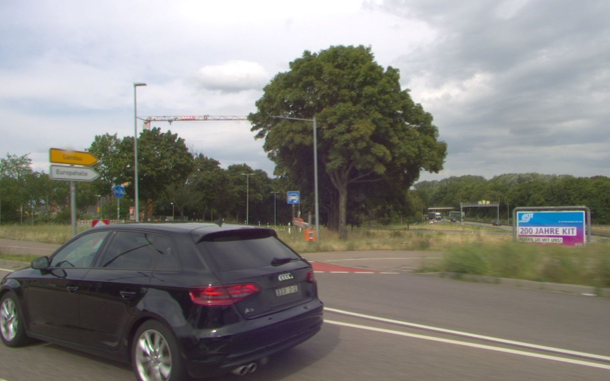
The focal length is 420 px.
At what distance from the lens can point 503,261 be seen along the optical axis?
9.81 meters

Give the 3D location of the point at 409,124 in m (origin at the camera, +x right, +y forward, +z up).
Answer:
(6.71, 26.65, 4.09)

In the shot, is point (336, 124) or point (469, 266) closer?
point (469, 266)

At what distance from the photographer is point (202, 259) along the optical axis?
4594 millimetres

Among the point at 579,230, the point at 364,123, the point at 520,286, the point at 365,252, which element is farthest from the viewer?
the point at 579,230

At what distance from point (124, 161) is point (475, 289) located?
54.1 meters

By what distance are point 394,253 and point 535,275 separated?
753 cm

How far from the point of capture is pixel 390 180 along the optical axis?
31.9 meters

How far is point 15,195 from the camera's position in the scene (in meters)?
54.1

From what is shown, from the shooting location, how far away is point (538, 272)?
905cm

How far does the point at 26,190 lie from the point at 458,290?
61.8 meters

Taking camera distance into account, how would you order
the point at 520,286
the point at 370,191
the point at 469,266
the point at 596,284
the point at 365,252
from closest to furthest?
1. the point at 596,284
2. the point at 520,286
3. the point at 469,266
4. the point at 365,252
5. the point at 370,191

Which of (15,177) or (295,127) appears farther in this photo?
(15,177)

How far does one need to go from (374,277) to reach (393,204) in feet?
87.3

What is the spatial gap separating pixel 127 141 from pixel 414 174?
42346 mm

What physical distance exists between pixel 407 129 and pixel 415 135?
716mm

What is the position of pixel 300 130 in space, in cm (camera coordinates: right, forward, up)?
(-22, 2473, 338)

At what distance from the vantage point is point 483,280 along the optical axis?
9606 millimetres

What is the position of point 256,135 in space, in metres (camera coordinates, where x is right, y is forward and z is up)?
(-3.49, 30.62, 3.80)

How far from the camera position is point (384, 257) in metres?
15.4

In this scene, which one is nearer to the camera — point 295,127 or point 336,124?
point 295,127

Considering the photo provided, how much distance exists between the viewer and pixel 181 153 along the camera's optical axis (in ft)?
209

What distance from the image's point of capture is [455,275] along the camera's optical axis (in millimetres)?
10234
